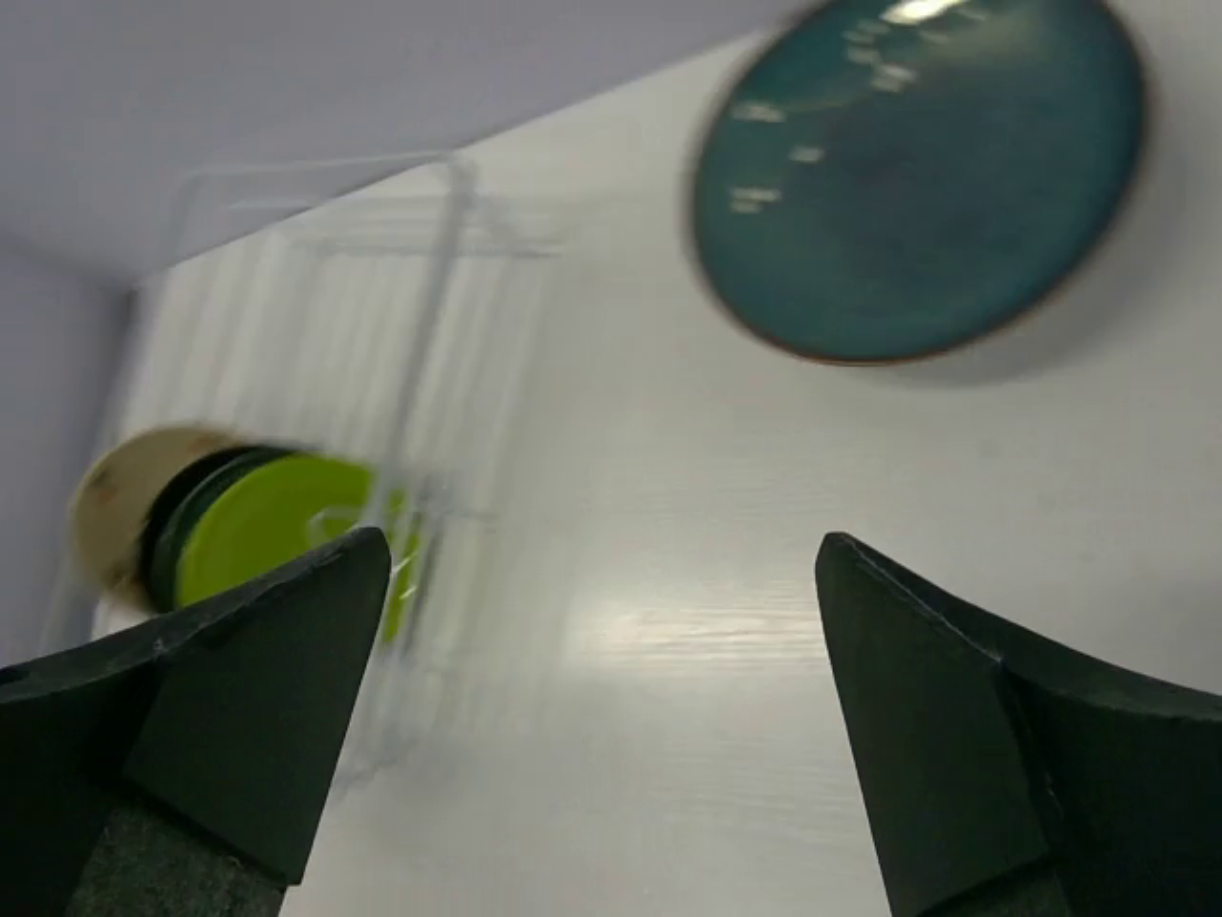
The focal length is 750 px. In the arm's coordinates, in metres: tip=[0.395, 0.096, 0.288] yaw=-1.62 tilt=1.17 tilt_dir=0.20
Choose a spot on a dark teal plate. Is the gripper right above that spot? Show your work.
Dark teal plate: at (917, 172)
Where the gripper would land: (878, 609)
Error right in the image ≈ 0.044 m
Error up in the image ≈ 0.212 m
Image right, in the arm's axes = (cos(yaw), sin(yaw)) = (cos(-1.62), sin(-1.62)) = (-0.049, -0.999)
Image up, in the arm's axes = (-sin(yaw), cos(yaw)) = (0.999, -0.049)
Move = error right × image right + error up × image up = 0.044 × (-0.049, -0.999) + 0.212 × (0.999, -0.049) = (0.210, -0.054) m
Goal = tip + move = (0.395, 0.096) + (0.210, -0.054) = (0.605, 0.042) m
Length of the move = √(0.210² + (-0.054)²) = 0.217 m
Lined up (within 0.02 m)? 0.217 ≥ 0.02, so no
